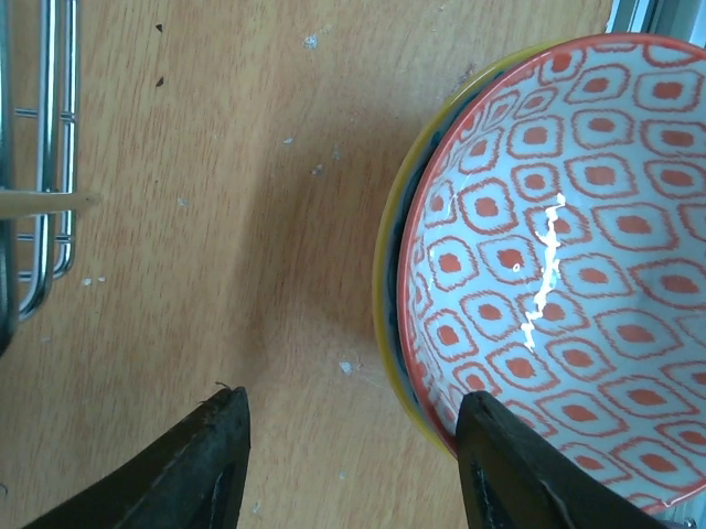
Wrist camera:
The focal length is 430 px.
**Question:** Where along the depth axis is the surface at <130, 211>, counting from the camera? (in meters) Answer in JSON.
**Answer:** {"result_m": 0.137}

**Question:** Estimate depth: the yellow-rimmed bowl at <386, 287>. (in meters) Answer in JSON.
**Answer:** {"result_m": 0.098}

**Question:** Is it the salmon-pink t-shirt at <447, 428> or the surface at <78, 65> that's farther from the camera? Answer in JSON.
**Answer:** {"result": null}

